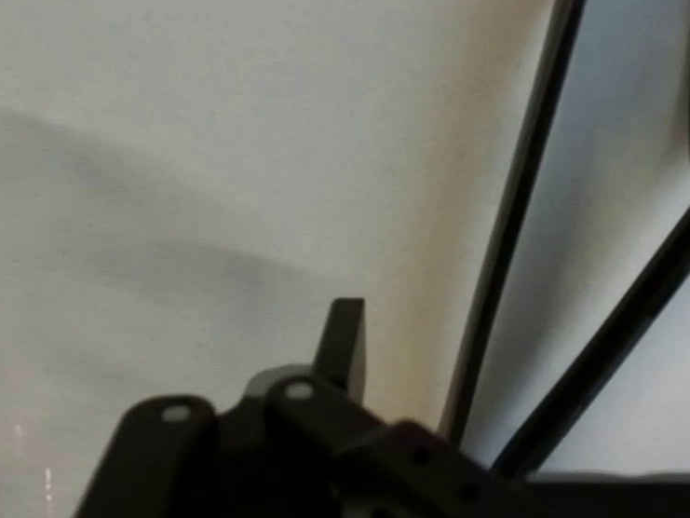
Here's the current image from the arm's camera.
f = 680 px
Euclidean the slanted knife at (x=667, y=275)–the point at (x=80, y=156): 6.4 inches
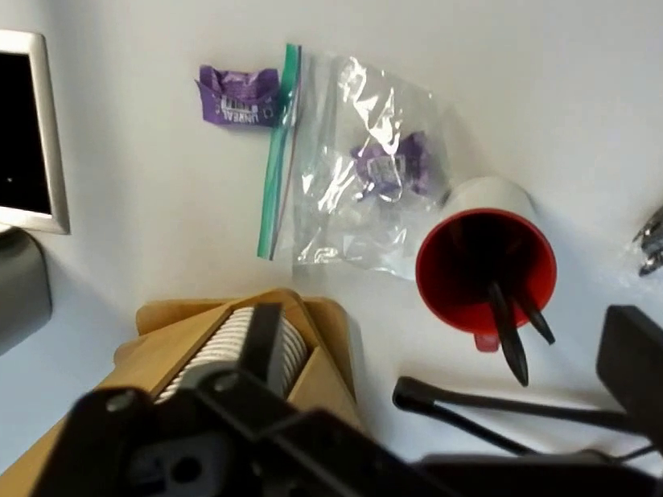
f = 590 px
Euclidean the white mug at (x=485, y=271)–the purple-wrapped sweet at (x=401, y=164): 4.1 inches
